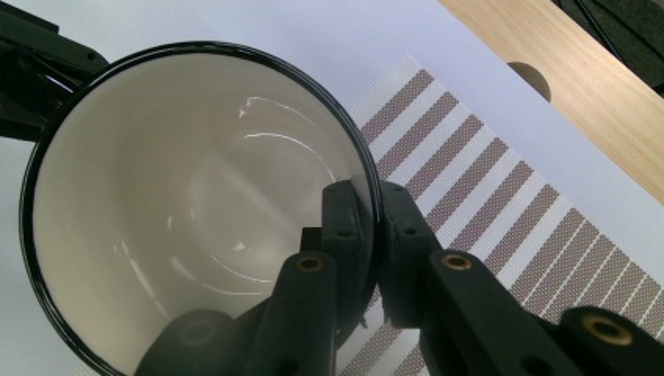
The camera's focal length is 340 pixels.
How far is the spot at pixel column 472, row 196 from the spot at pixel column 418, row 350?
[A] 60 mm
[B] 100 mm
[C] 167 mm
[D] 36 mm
[B] 100 mm
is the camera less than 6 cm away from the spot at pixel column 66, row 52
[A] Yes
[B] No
[B] No
